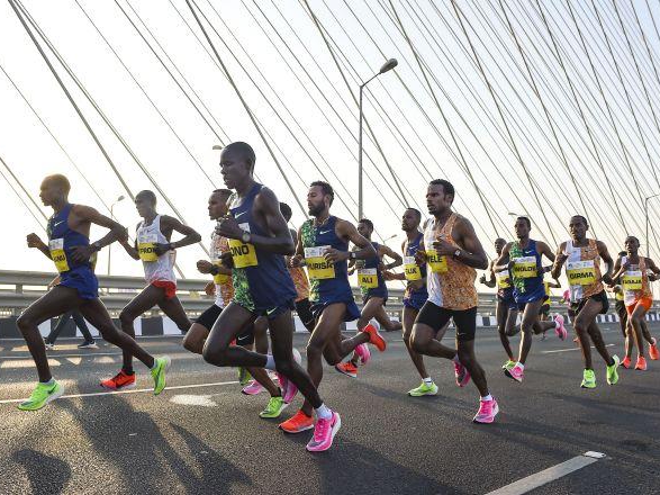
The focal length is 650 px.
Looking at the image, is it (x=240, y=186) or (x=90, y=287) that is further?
(x=90, y=287)

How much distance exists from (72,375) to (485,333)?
13.0 metres

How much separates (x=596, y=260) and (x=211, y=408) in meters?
4.97

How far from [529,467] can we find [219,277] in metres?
3.81

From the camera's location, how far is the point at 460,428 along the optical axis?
15.6 feet

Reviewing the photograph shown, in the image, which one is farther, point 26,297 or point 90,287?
point 26,297

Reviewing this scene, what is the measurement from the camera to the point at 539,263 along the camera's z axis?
834 cm

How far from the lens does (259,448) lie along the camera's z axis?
3.99 m

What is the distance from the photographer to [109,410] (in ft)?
16.6

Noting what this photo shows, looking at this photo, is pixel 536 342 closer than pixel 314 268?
No

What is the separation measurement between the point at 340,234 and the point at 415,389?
1.87 metres

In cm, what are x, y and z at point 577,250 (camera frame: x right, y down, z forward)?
(303, 3, 786)

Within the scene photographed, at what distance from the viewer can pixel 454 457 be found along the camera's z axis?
12.7 feet

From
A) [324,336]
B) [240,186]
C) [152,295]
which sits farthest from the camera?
[152,295]

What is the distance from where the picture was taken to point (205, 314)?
19.3 feet

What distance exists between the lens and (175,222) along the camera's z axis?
6392 mm

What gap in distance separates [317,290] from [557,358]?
257 inches

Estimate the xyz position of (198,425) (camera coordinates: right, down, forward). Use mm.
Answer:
(-929, 1260, 4611)

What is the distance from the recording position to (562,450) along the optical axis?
4104 millimetres

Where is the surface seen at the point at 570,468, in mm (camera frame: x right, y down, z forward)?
(1365, 1254, 3648)

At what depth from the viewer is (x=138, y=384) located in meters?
6.51

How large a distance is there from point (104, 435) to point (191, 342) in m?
1.33

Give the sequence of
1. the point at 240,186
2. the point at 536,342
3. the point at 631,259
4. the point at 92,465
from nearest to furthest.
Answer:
the point at 92,465, the point at 240,186, the point at 631,259, the point at 536,342
